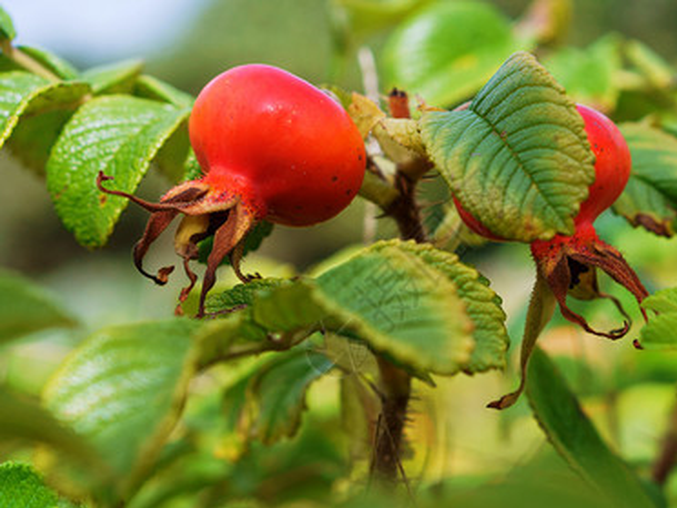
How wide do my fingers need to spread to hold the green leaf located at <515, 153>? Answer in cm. 2.0 centimetres
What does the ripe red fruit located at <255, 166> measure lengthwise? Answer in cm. 3.7 centimetres
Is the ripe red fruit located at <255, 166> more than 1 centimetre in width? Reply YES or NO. YES
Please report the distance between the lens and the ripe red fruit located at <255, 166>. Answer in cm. 16.6 centimetres
